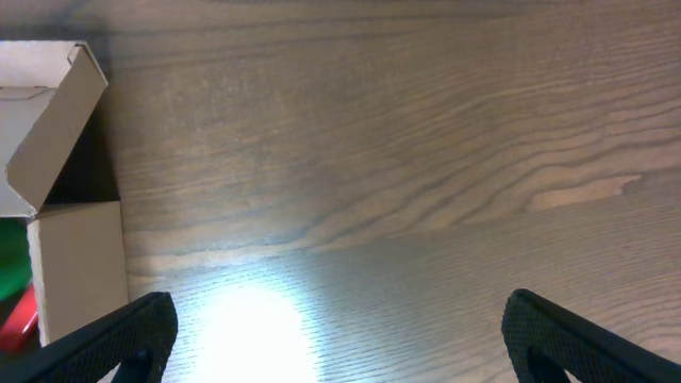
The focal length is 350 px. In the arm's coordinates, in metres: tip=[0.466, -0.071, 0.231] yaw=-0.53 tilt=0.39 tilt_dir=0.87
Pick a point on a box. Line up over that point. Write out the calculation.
Box: at (36, 90)
Where the gripper would land: (321, 214)
Error right in the image ≈ -0.253 m
Error up in the image ≈ 0.111 m
Image right, in the arm's axes = (cos(yaw), sin(yaw)) = (cos(-0.53), sin(-0.53)) = (0.863, -0.506)
Image up, in the arm's axes = (-sin(yaw), cos(yaw)) = (0.506, 0.863)
Move = error right * image right + error up * image up = -0.253 * (0.863, -0.506) + 0.111 * (0.506, 0.863) = (-0.162, 0.224) m
Target = tip + move = (0.466, -0.071) + (-0.162, 0.224) = (0.304, 0.153) m
Distance to move = sqrt((-0.162)^2 + 0.224^2) = 0.276 m
Lined up before the move (within 0.02 m)? 0.276 >= 0.02, so no
